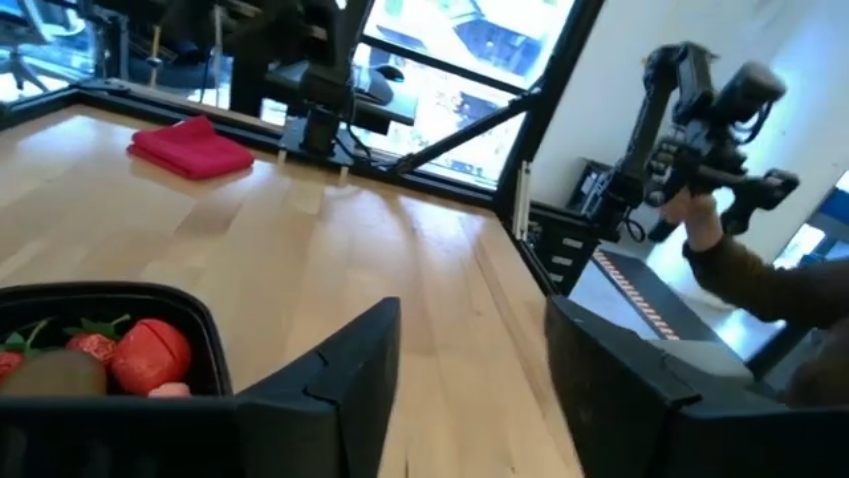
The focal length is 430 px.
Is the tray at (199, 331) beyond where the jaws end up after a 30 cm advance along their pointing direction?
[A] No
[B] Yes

A

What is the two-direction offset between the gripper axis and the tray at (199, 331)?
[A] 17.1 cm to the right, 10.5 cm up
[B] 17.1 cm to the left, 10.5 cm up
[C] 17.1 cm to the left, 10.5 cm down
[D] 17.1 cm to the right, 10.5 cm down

C

